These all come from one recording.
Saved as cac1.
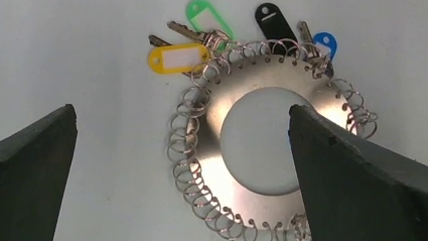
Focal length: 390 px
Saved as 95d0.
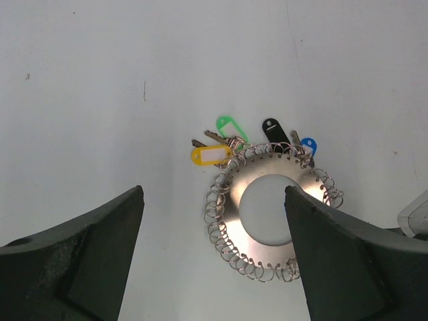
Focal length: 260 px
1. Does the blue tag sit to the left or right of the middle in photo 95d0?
Right
